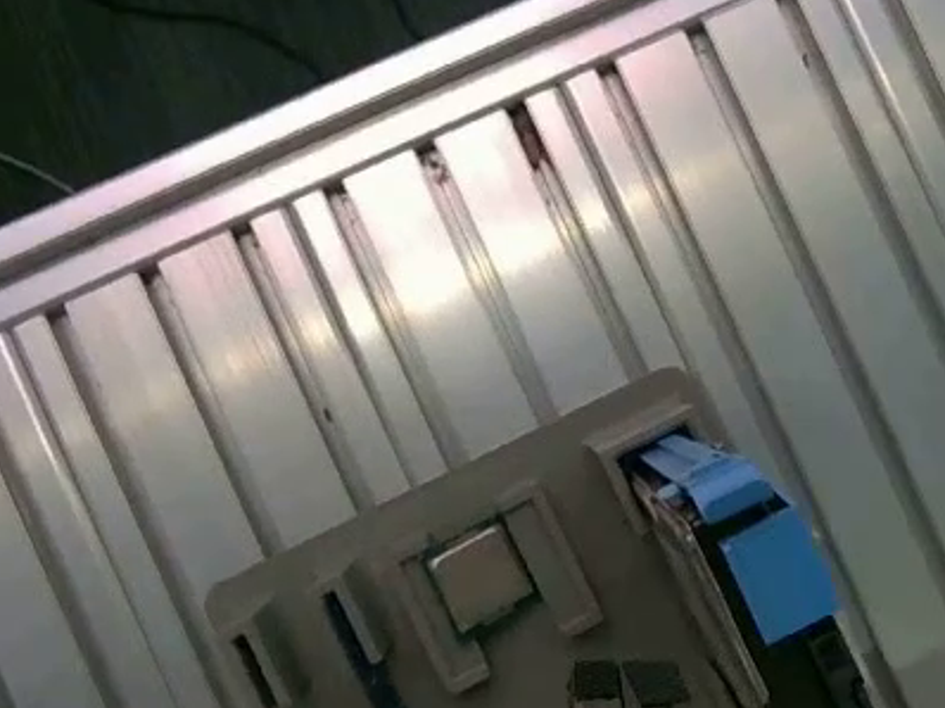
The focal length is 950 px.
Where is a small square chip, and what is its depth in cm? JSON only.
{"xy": [483, 580], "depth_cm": 35.6}
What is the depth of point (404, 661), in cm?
36.2
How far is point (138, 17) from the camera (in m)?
1.200
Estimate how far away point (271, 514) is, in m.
0.371
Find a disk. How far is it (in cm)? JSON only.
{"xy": [756, 564], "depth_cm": 21.7}
